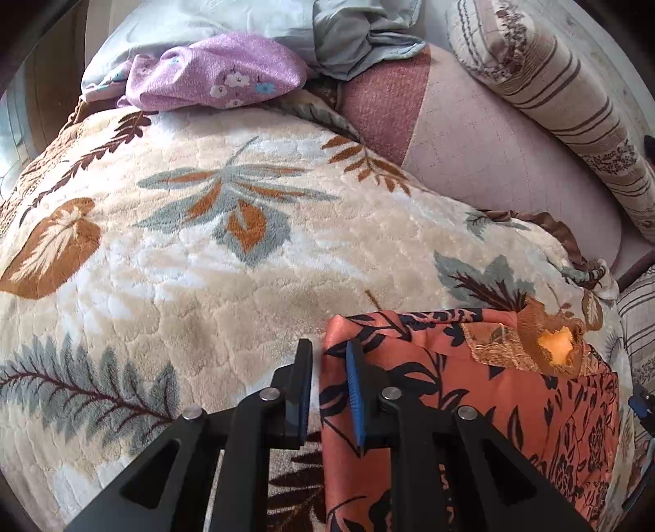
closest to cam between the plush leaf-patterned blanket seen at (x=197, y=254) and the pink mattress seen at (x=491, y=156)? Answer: the plush leaf-patterned blanket
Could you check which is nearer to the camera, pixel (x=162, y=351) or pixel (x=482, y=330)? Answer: pixel (x=162, y=351)
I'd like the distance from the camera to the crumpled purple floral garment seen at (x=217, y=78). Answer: 17 cm
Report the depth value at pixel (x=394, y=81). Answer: 23 cm
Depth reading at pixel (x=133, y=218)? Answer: 15 cm
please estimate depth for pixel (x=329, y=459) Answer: 9 cm
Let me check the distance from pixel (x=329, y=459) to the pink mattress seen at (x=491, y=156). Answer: 38 cm
